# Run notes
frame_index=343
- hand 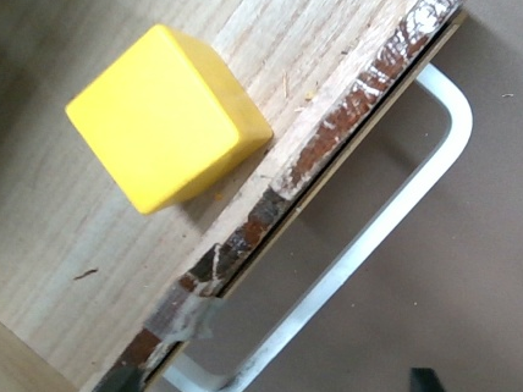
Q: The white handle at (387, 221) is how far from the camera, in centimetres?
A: around 18.7 cm
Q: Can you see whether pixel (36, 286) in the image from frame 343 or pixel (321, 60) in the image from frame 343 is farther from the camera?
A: pixel (36, 286) in the image from frame 343
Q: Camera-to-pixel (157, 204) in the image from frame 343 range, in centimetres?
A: around 17.8 cm
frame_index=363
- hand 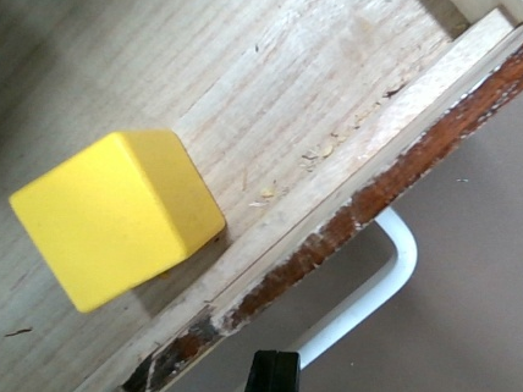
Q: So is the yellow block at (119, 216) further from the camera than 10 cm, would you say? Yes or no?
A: yes
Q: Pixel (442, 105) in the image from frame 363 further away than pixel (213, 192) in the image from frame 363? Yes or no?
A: no
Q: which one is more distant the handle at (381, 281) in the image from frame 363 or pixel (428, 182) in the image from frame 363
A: pixel (428, 182) in the image from frame 363
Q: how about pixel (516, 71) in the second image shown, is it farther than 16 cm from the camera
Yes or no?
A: no
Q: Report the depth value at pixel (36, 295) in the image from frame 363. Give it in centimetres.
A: around 23.9 cm
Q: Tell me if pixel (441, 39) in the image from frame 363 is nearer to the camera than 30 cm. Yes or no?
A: yes
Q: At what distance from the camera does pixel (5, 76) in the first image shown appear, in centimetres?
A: around 24.1 cm
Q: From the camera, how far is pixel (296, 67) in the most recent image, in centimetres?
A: around 19.3 cm
